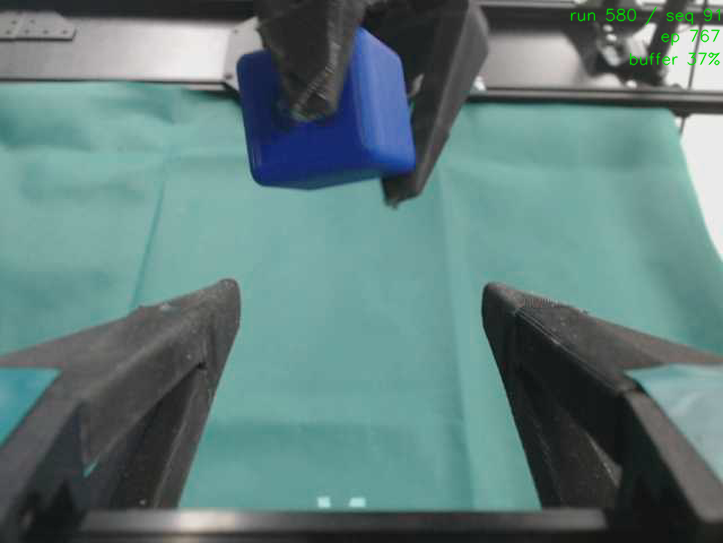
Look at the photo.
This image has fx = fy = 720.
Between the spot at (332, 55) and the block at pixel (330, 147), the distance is 2 centimetres.
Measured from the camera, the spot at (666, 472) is 9 centimetres away.
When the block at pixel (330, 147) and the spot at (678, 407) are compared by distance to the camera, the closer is the spot at (678, 407).
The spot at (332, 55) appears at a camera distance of 17 centimetres.
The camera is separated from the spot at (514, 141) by 66 centimetres.
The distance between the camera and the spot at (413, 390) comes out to 49 centimetres.
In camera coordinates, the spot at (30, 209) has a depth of 58 centimetres.
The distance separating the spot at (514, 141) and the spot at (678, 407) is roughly 59 centimetres.
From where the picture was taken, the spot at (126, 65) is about 72 centimetres away.
